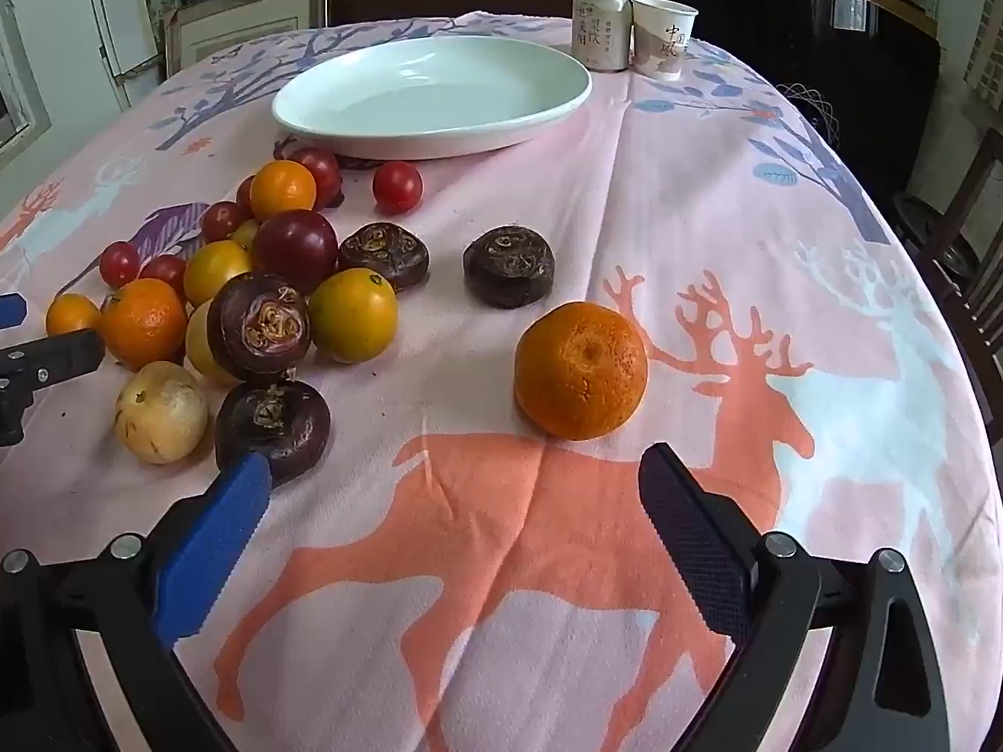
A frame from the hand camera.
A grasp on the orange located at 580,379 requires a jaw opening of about 4.4 cm.
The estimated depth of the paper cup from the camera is 35.3 cm.
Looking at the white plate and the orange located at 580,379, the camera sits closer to the orange.
